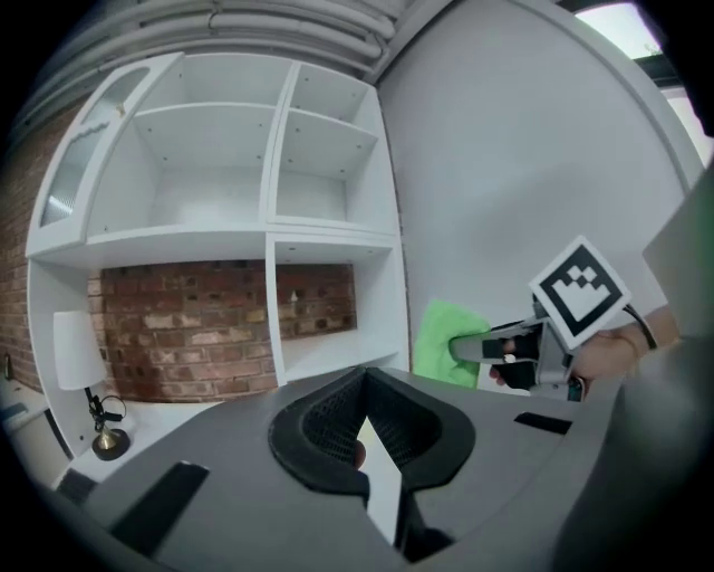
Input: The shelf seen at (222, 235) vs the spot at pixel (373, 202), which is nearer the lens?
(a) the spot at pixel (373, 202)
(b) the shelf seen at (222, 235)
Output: (b) the shelf seen at (222, 235)
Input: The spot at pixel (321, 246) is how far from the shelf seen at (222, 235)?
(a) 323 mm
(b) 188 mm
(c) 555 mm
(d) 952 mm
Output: (b) 188 mm
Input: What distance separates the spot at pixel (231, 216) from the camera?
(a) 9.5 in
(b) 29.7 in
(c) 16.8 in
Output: (c) 16.8 in
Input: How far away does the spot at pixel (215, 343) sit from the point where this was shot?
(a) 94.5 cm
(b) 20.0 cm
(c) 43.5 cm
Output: (c) 43.5 cm
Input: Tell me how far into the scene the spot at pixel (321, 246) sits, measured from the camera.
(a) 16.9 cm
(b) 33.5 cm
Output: (b) 33.5 cm
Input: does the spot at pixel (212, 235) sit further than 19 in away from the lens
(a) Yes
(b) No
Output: (b) No
